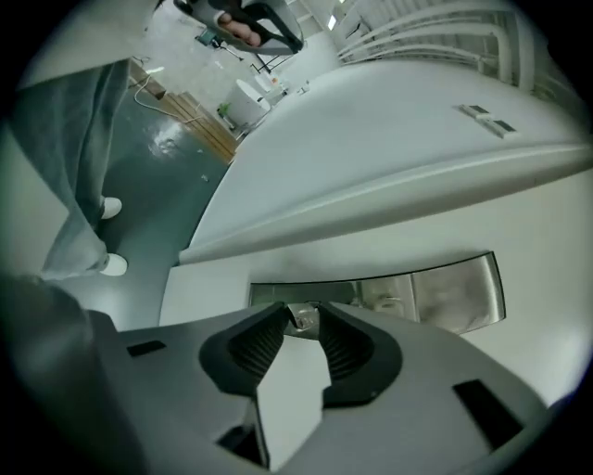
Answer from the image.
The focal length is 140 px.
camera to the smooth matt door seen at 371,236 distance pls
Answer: 6.3 in, roughly.
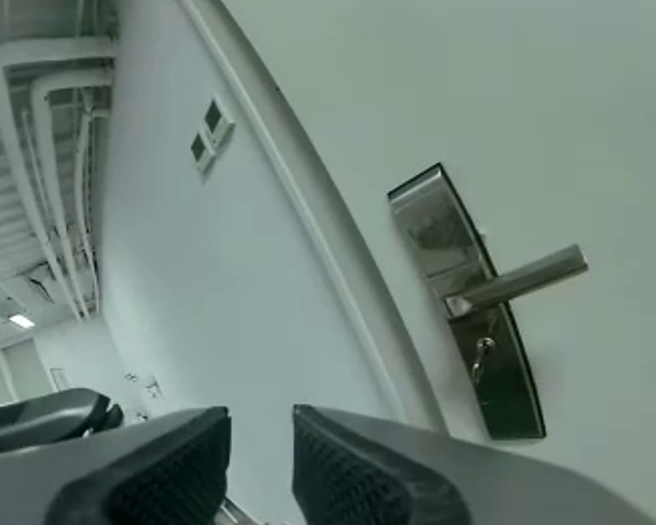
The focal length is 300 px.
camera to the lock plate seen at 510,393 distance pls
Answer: 13.1 in, roughly.
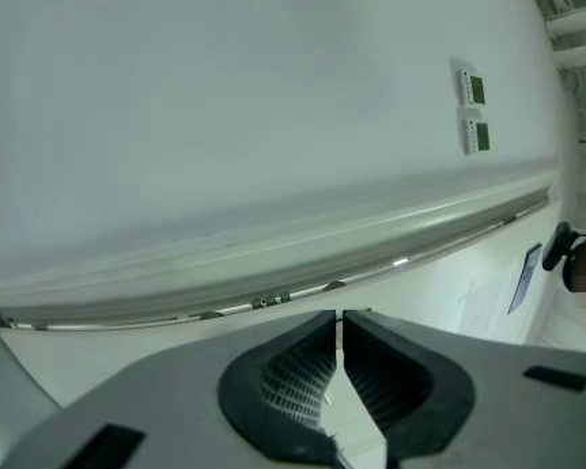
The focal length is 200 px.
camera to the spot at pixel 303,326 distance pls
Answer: 3.6 in, roughly.
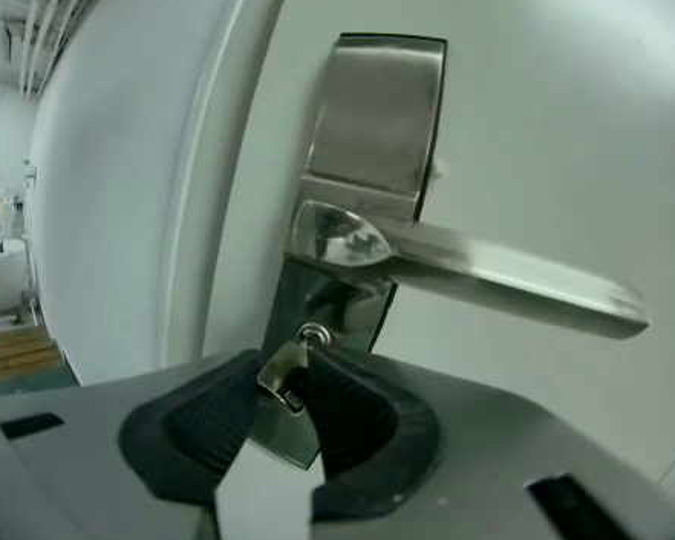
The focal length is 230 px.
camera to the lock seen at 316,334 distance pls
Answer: 5.6 in, roughly.
